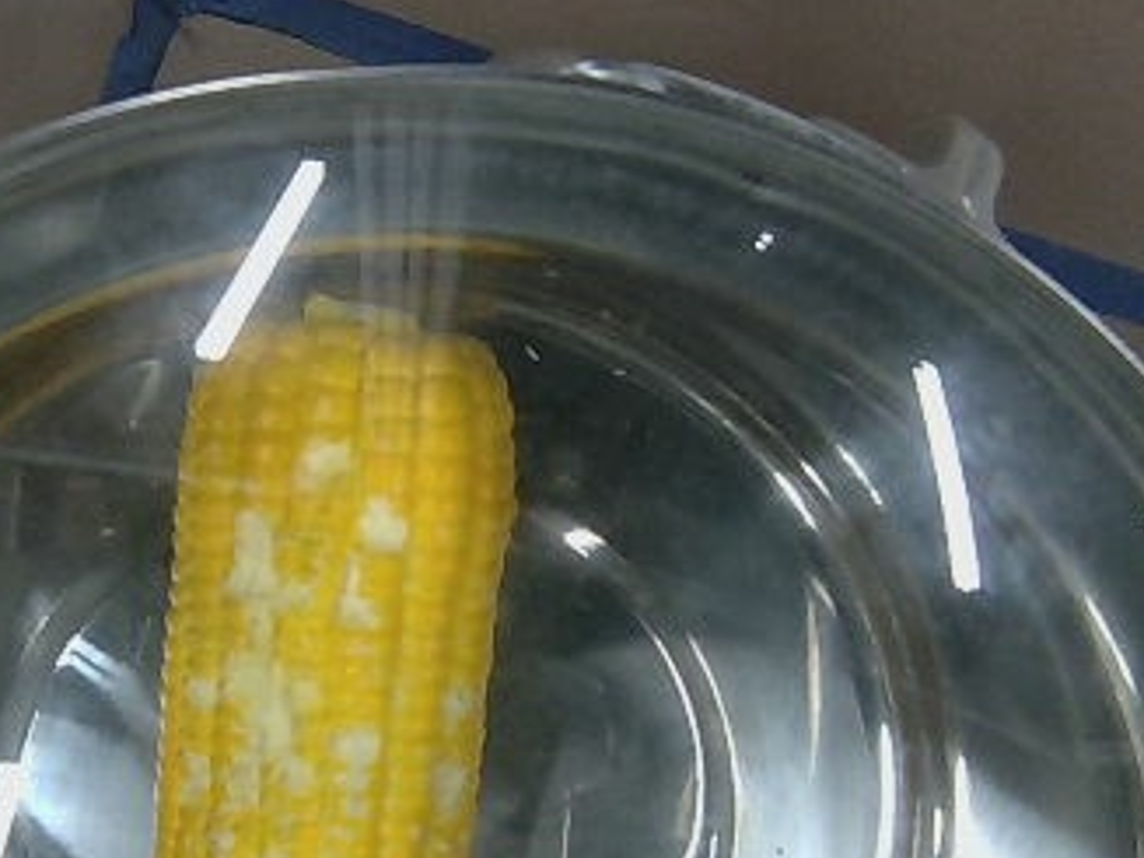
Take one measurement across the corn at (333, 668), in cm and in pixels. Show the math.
Physical span ~ 4.8 cm
Edges: (165, 655), (486, 680)
Apparent span = sqrt((486 - 165)**2 + (680 - 655)**2) = 322 px
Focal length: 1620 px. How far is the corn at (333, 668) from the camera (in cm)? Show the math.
Distance = focal length * physical span / apparent span = 1620 * 4.8 / 322 = 24.1 cm
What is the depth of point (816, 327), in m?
0.207
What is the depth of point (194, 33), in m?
0.302
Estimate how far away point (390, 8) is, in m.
0.303
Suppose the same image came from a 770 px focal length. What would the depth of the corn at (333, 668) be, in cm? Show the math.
Distance = focal length * physical span / apparent span = 770 * 4.8 / 322 = 11.5 cm
